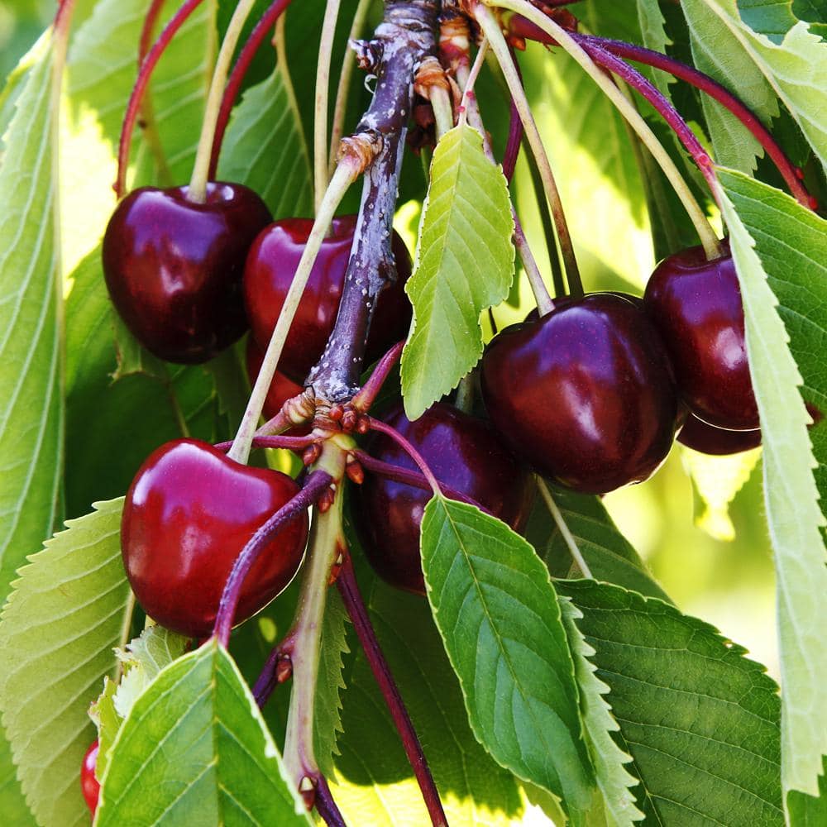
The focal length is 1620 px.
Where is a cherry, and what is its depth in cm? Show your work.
Position in the image: (203, 535)
Edge pixels: (180, 633), (223, 454)
Size in the image = sqrt((223 - 180)**2 + (633 - 454)**2) = 184 px
Real size ~ 2.3 cm
Distance from the camera = focal length * real size / size in the image = 1620 * 2.3 / 184 = 20.2 cm
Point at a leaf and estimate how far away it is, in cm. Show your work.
Position in the image: (456, 267)
Edge pixels: (414, 418), (479, 133)
Size in the image = sqrt((479 - 414)**2 + (418 - 133)**2) = 292 px
Real size ~ 3.8 cm
Distance from the camera = focal length * real size / size in the image = 1620 * 3.8 / 292 = 21.1 cm
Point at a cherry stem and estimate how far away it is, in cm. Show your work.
Position in the image: (292, 304)
Edge pixels: (235, 458), (349, 155)
Size in the image = sqrt((349 - 235)**2 + (458 - 155)**2) = 324 px
Real size ~ 4.3 cm
Distance from the camera = focal length * real size / size in the image = 1620 * 4.3 / 324 = 21.5 cm
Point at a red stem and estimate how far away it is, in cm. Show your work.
Position in the image: (719, 97)
Edge pixels: (570, 32), (815, 201)
Size in the image = sqrt((815 - 570)**2 + (201 - 32)**2) = 298 px
Real size ~ 4.3 cm
Distance from the camera = focal length * real size / size in the image = 1620 * 4.3 / 298 = 23.4 cm
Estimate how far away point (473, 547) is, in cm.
20.3
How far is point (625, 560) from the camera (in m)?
0.260
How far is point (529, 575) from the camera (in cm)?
20.0
